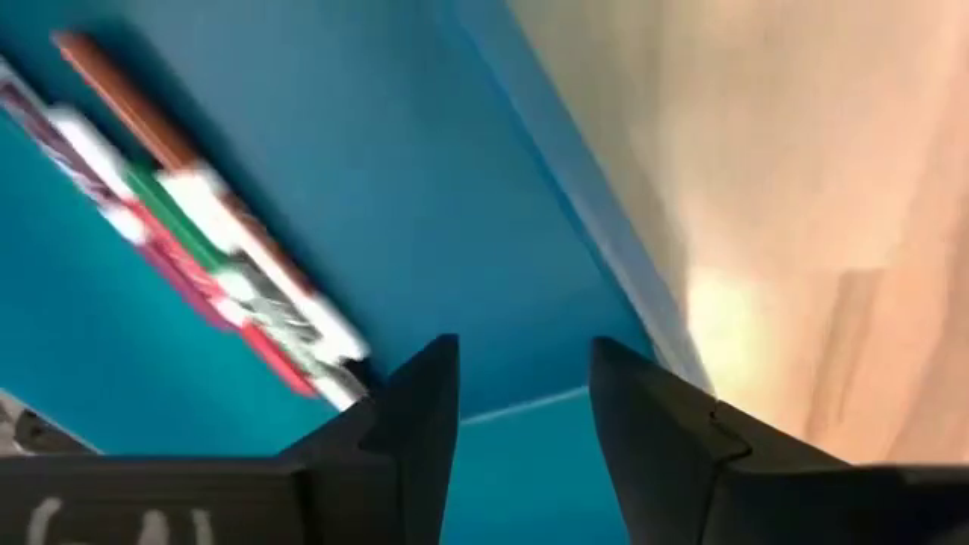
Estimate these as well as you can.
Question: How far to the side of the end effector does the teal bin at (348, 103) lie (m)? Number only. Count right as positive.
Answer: -0.052

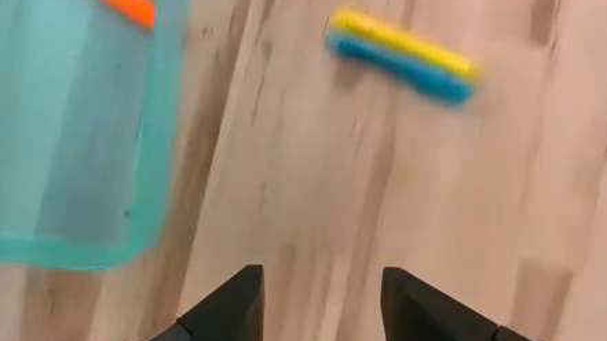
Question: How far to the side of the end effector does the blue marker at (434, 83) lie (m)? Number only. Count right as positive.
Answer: 0.070

